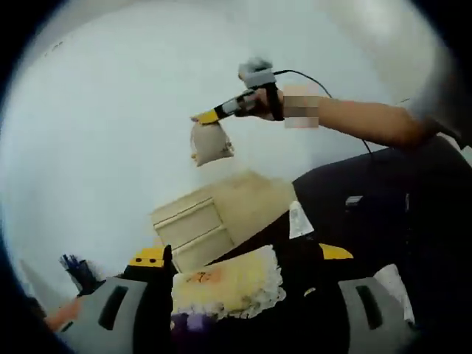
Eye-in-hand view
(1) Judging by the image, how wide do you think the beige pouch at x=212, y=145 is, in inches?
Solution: ~3.3 inches
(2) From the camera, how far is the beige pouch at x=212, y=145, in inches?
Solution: ~13.5 inches
